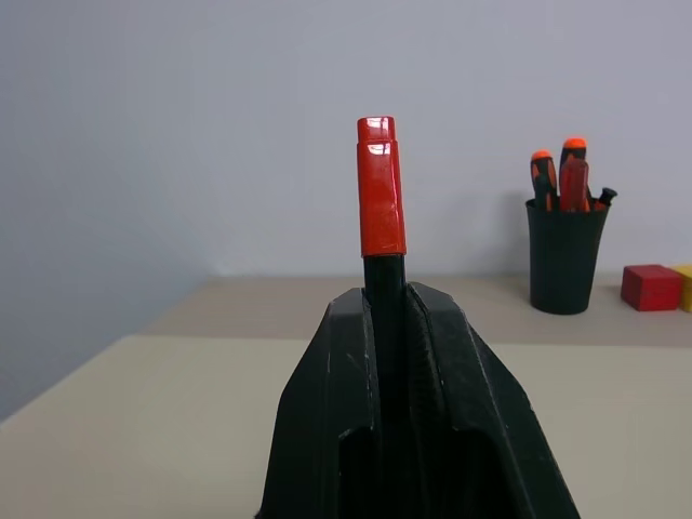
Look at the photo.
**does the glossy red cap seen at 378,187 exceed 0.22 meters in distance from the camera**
No.

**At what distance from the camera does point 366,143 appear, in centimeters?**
10.1

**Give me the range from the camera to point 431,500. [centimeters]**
6.3

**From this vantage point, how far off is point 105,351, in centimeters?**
44.8

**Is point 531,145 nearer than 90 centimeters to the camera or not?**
Yes.

